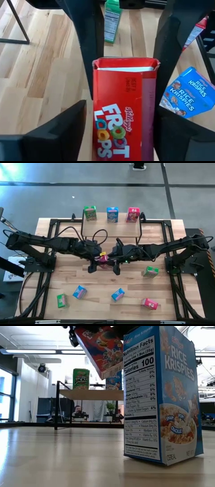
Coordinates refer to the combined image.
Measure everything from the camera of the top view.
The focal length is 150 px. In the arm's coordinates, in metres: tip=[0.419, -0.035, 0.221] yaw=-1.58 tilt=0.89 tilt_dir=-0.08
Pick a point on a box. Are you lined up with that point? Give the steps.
Box: pixel (123, 111)
Spot straight below the gripper: (117, 106)
Gap right in the picture ≈ -0.004 m
Gap up in the picture ≈ -0.015 m
Picture right, in the arm's axes = (cos(yaw), sin(yaw)) = (cos(-1.58), sin(-1.58)) = (-0.009, -1.000)
Picture up, in the arm's axes = (-sin(yaw), cos(yaw)) = (1.000, -0.009)
Move = gap right * picture right + gap up * picture up = -0.004 * (-0.009, -1.000) + (-0.015) * (1.000, -0.009) = (-0.015, 0.004) m
Goal = tip + move = (0.419, -0.035) + (-0.015, 0.004) = (0.404, -0.031) m
Length of the move = sqrt((-0.015)^2 + 0.004^2) = 0.016 m
Lined up (within 0.02 m)? 0.016 < 0.02, so yes
